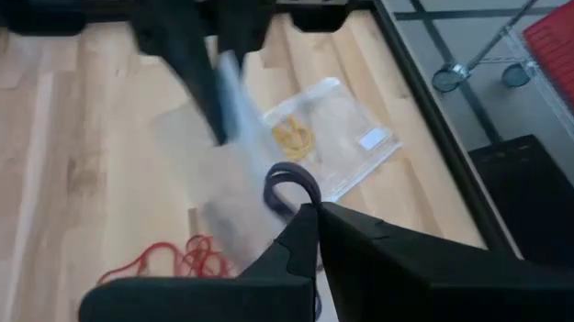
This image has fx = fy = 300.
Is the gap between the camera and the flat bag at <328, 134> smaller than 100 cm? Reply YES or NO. YES
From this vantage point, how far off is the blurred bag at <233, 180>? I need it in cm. 37.5
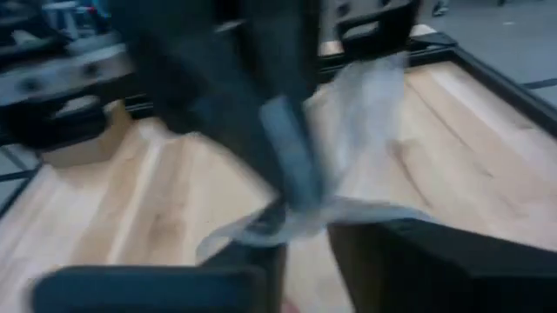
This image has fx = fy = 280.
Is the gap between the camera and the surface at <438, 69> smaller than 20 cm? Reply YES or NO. NO
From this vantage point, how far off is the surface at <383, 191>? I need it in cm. 31.6
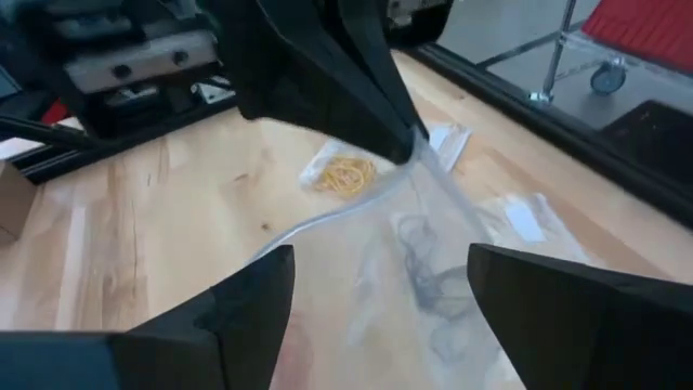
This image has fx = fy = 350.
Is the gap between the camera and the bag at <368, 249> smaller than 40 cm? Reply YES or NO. YES
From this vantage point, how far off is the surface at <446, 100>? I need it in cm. 47.9
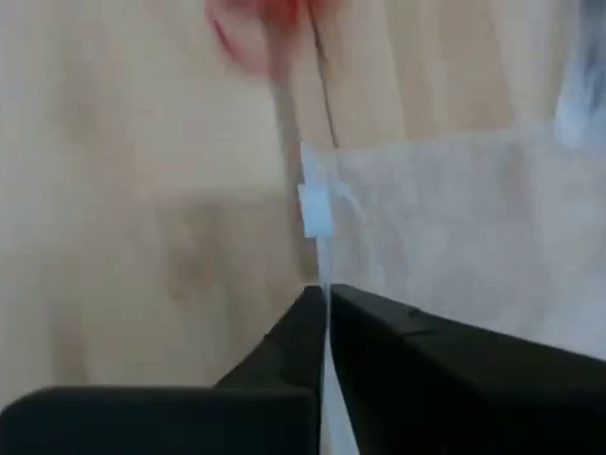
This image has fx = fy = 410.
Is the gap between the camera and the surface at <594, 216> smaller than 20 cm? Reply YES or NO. YES
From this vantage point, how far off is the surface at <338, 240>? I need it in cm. 13.0
